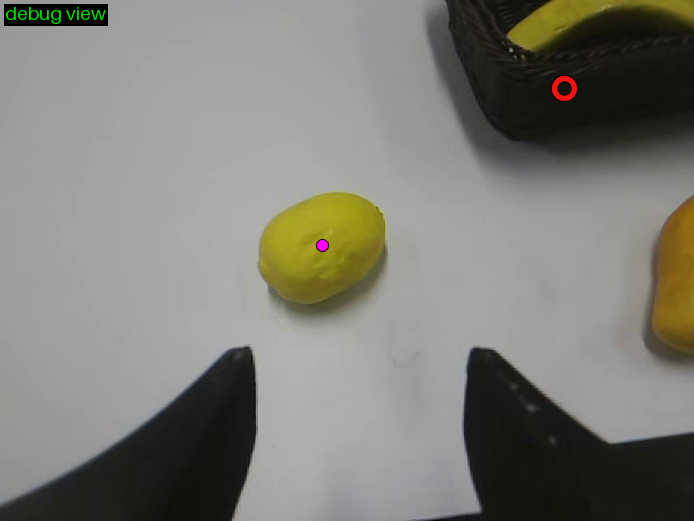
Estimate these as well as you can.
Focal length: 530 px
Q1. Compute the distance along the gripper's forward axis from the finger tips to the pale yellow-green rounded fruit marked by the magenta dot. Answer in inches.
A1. 7.9in

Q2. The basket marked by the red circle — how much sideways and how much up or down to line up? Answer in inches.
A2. right 5.3in and up 1.8in

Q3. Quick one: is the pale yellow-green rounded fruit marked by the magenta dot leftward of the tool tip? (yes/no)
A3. yes

